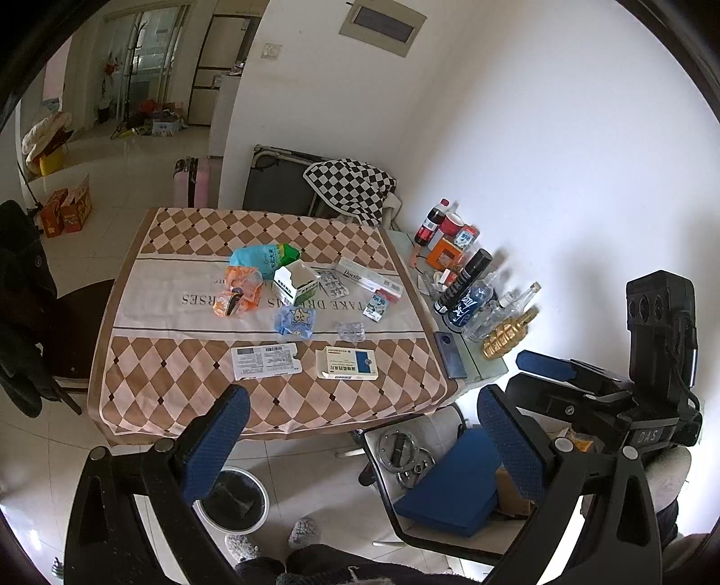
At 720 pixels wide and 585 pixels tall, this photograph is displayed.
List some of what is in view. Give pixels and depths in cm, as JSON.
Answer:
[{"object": "round bin", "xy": [236, 497], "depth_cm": 76.9}, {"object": "dark phone", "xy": [450, 356], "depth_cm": 77.6}, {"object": "long white box", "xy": [369, 279], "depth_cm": 83.3}, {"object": "blue wrapper", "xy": [295, 322], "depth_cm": 61.9}, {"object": "blue box", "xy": [450, 486], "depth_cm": 68.1}, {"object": "orange wrapper", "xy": [239, 293], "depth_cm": 57.4}]

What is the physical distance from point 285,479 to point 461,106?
6.041 ft

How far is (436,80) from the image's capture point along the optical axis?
1058mm

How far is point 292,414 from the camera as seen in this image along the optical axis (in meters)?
0.51

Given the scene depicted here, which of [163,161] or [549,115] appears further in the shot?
[163,161]

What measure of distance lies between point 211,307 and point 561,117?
1.18 m

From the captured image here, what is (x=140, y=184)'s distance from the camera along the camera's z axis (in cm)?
167.9

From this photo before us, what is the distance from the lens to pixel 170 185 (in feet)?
5.99

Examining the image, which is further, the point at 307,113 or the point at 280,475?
the point at 307,113

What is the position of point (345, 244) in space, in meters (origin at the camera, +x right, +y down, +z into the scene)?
(-0.057, -0.210, 0.924)

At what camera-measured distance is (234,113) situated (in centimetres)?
106.4

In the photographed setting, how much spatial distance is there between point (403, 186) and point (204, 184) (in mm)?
1178

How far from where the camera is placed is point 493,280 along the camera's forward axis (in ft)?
3.00

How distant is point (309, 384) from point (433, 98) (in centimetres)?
144.3

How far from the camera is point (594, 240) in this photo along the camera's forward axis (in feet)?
1.86

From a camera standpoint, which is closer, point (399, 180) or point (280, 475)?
point (280, 475)

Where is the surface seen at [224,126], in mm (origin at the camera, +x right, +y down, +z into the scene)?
(-1366, -1774, 2050)

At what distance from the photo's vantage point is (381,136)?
1.34 metres
